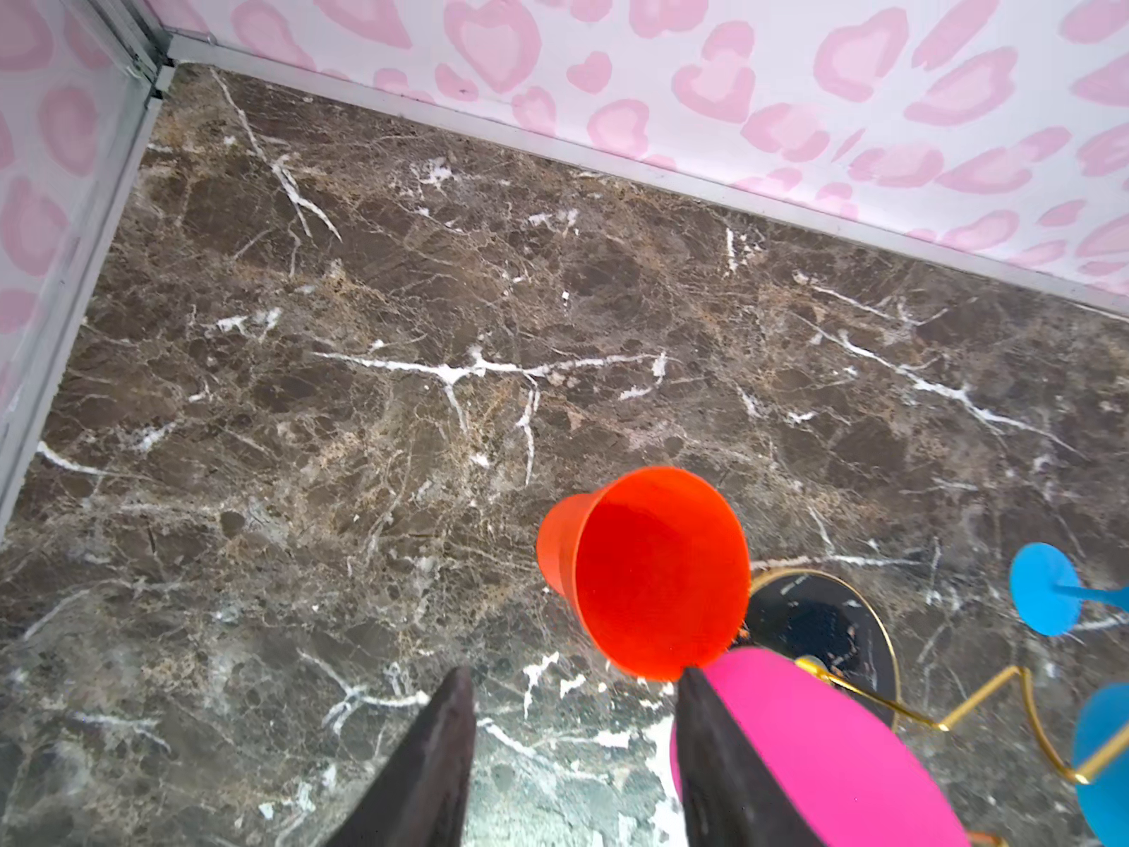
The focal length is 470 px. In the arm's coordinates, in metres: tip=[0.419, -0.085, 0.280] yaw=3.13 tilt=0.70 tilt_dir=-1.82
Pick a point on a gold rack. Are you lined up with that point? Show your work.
Gold rack: pixel (1081, 774)
Where the gripper would land if lowered vertically: (496, 577)
Offset right in the image: about 0.251 m
Offset up in the image: about -0.070 m
Image right, in the arm's axes = (cos(yaw), sin(yaw)) = (cos(3.13), sin(3.13)) = (-1.000, 0.012)
Image up, in the arm's axes = (-sin(yaw), cos(yaw)) = (-0.012, -1.000)
Move = offset right * image right + offset up * image up = 0.251 * (-1.000, 0.012) + (-0.070) * (-0.012, -1.000) = (-0.250, 0.073) m
New position = tip + move = (0.419, -0.085) + (-0.250, 0.073) = (0.169, -0.012) m
Distance to move = sqrt((-0.250)^2 + 0.073^2) = 0.260 m
Lined up (within 0.02 m)? 0.260 >= 0.02, so no
